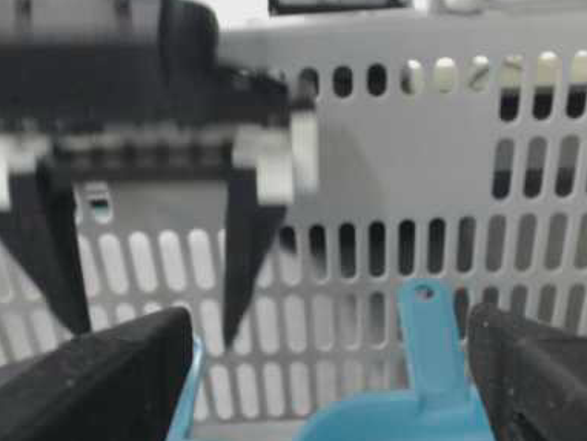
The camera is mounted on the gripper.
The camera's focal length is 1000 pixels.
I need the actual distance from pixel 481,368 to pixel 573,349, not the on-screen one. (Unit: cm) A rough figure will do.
Approximately 3 cm.
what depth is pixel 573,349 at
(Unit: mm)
It's roughly 121 mm from the lens.
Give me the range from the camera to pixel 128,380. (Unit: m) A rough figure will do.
It's about 0.12 m away.
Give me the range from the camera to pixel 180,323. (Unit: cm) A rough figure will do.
Around 15 cm.
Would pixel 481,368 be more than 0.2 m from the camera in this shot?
no
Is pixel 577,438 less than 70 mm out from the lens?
no
